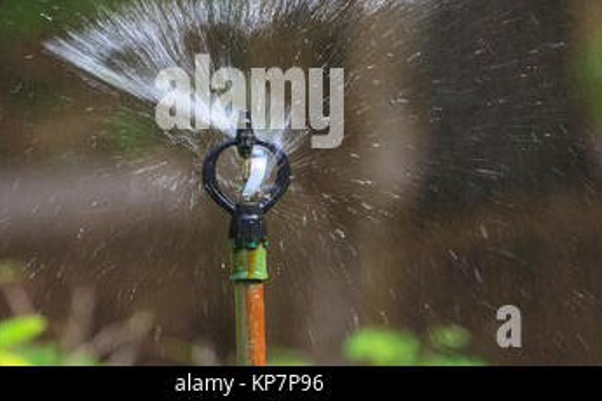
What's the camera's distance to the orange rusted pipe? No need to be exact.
586 millimeters.

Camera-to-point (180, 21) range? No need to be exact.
860 millimeters.

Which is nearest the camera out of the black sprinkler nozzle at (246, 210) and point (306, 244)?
The black sprinkler nozzle at (246, 210).

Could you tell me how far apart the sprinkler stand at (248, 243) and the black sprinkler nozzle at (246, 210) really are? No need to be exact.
19 millimeters.

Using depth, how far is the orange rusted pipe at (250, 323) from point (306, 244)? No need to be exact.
302 millimeters.

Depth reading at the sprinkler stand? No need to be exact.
582 millimeters.

